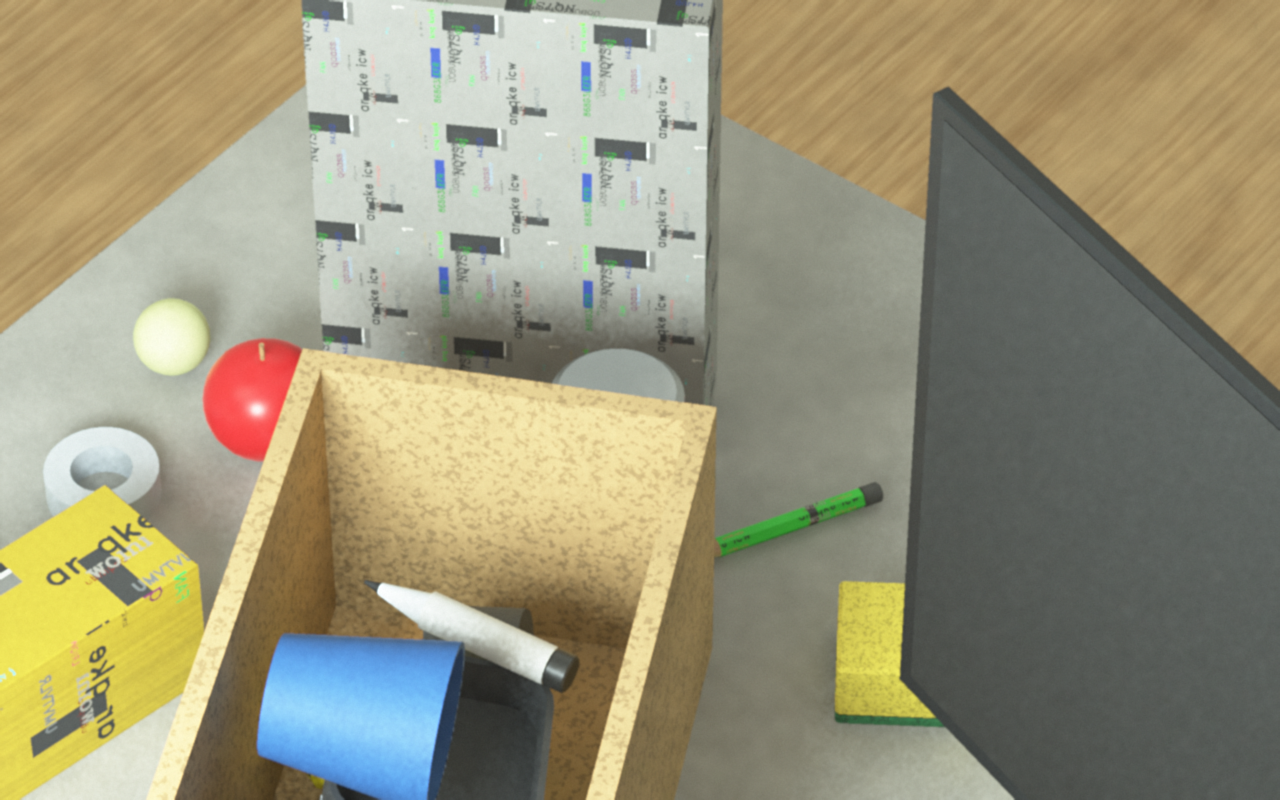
So how far away from us is the cup located at (363, 711) in this picture?
7.2 ft

Pixel (1217, 571) or pixel (539, 614), farther from camera?
pixel (539, 614)

What's the distance to the pencil located at (798, 519) from the camera position?
8.3 ft

Could you estimate how far pixel (825, 86) is from the camera?
13.3 ft

